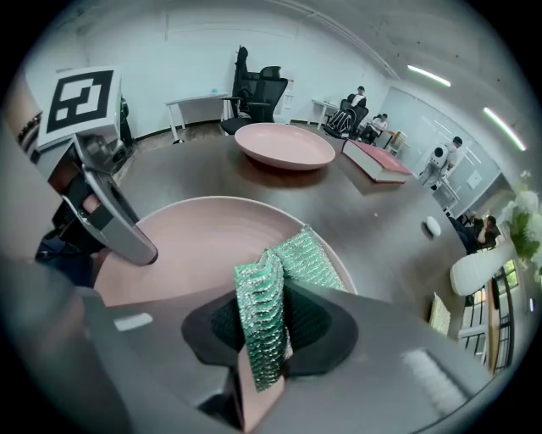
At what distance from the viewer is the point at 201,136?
1.915 meters

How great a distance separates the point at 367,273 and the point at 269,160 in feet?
0.786

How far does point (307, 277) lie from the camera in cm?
10.8

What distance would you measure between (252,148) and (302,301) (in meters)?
0.313

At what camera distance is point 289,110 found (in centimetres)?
252.0

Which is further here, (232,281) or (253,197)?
(253,197)

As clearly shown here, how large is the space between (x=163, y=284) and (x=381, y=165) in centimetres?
48.1

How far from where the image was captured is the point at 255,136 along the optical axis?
311 millimetres

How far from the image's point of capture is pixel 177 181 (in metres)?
0.200

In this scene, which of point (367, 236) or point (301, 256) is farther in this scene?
point (367, 236)

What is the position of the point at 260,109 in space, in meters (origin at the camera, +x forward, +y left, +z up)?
(1.041, 0.108, 1.077)

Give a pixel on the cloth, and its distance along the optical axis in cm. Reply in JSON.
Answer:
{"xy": [269, 314], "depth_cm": 7.9}

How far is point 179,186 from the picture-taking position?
194mm

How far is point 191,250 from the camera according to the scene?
125 mm

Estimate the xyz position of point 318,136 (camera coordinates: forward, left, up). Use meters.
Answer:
(0.323, -0.135, 0.238)

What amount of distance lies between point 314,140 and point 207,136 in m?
2.417

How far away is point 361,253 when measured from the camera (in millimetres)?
164

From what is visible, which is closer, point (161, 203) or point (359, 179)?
point (161, 203)

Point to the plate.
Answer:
(196,241)
